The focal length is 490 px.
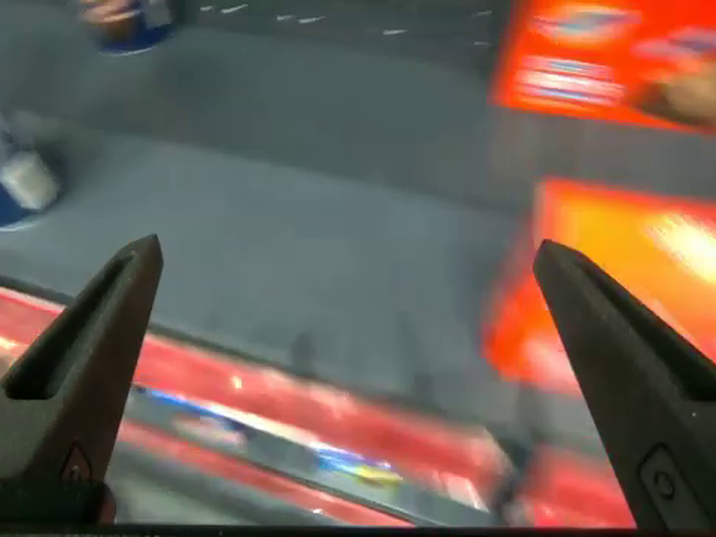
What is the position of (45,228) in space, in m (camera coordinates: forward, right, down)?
(0.314, -0.213, -0.027)

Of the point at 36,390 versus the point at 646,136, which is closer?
the point at 36,390

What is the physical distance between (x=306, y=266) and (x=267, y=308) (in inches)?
1.44

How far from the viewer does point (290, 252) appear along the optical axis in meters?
0.309

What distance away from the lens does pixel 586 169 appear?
34.9 centimetres

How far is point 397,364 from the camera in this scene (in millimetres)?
273

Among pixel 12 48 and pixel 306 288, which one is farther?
pixel 12 48

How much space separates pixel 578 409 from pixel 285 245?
190 mm

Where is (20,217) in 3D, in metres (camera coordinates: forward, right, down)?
(0.312, -0.229, -0.035)

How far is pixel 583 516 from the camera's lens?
24.4 cm

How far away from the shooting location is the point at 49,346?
0.081 meters

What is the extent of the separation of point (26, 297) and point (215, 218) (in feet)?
0.421

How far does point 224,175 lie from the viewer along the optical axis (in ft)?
1.119

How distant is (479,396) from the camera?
26.5cm

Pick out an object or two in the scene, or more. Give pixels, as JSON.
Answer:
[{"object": "orange box", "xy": [649, 299]}]

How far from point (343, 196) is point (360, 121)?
0.072 m

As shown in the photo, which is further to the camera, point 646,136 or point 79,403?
point 646,136

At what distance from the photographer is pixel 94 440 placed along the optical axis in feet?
0.269
